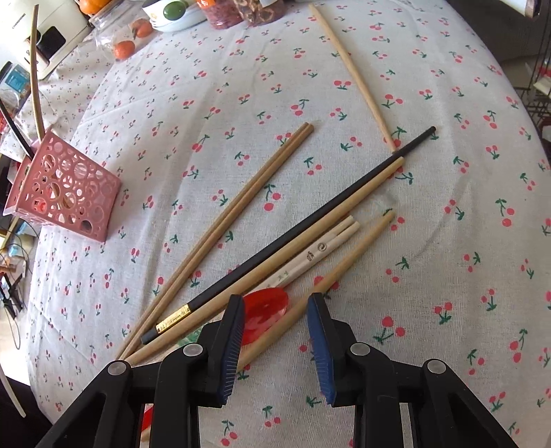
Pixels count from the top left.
How far away from the viewer does the spot at x=230, y=223 sit in inches? Format: JSON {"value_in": 6.6}
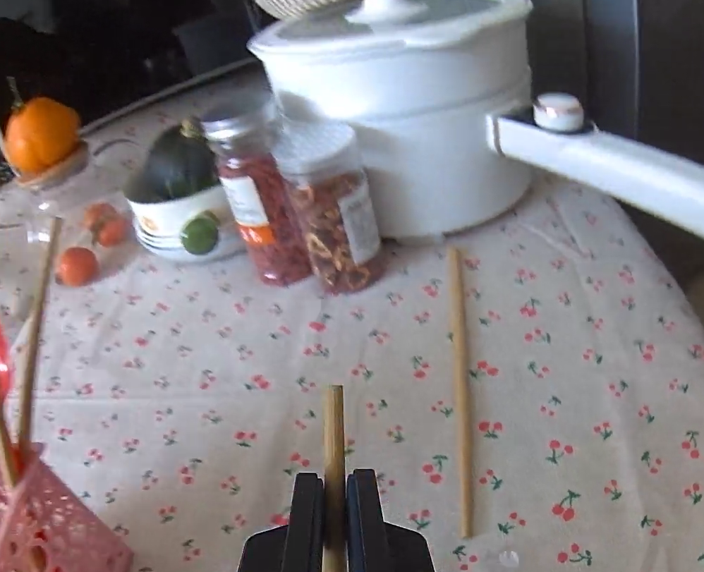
How far away from the viewer does the spot at x=549, y=235 sit in inches? Format: JSON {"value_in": 16.5}
